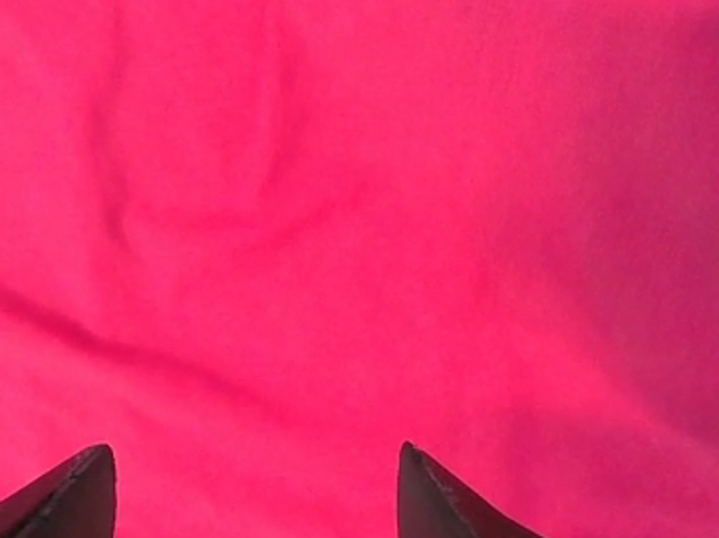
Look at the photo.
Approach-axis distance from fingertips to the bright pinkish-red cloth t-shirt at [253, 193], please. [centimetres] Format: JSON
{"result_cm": 13.9}
